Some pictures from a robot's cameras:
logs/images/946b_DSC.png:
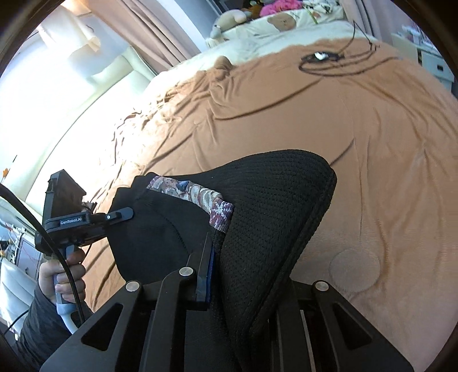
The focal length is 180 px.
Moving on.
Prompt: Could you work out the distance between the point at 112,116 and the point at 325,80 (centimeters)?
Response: I'd say 138.6 centimetres.

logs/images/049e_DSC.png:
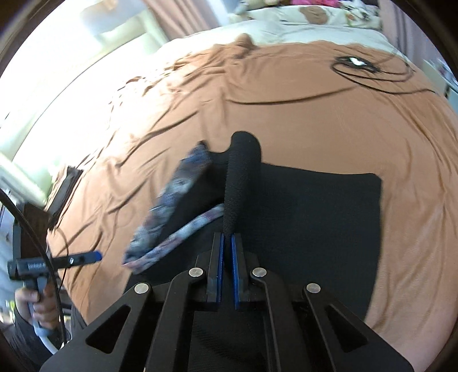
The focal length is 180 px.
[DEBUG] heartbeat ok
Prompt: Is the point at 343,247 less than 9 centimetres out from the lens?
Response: No

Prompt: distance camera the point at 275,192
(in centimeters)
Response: About 21.1 centimetres.

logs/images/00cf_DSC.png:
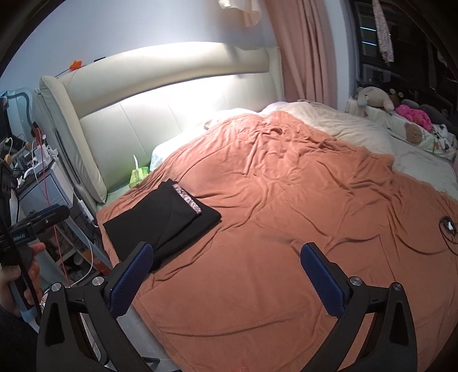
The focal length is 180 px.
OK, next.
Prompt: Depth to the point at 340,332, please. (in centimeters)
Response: 4.0 centimetres or so.

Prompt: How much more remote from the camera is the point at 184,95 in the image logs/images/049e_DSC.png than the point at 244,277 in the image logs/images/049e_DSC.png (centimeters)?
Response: 44.8 centimetres behind.

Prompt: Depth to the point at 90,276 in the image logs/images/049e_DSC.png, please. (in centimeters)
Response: Estimated at 25.8 centimetres.

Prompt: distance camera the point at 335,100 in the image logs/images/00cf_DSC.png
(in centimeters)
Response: 117.1 centimetres or so.

